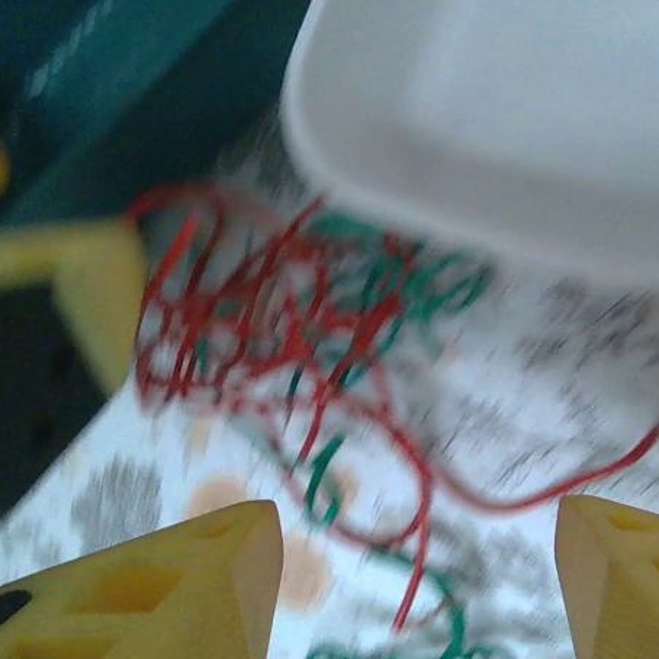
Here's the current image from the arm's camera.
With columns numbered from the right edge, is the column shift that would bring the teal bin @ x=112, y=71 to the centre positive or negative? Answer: Negative
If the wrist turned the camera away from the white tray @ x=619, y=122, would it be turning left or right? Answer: Left
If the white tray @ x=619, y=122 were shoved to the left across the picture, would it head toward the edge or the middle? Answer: The middle
